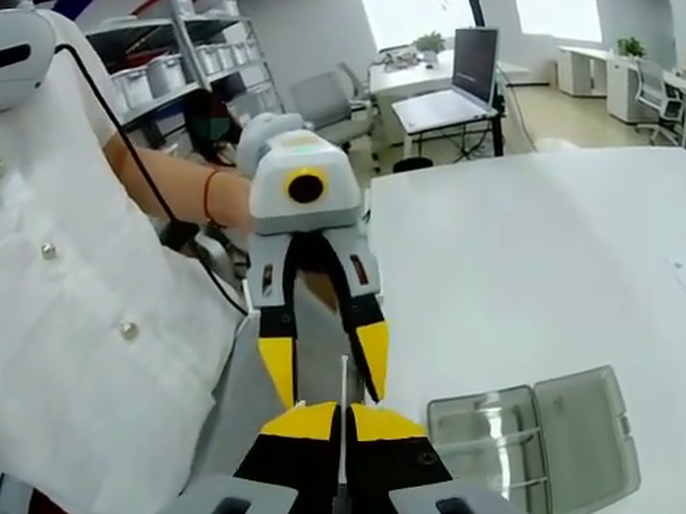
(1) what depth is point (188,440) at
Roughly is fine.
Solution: About 0.2 m
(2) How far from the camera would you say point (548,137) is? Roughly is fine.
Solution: About 2.3 m
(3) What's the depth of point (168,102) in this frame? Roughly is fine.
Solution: About 1.6 m
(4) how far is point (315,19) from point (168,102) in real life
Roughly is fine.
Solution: About 3.3 m
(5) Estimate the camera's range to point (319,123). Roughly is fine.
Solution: About 2.6 m
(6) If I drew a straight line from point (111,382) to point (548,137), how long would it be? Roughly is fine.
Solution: About 3.3 m
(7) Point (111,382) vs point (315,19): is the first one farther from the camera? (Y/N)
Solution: N
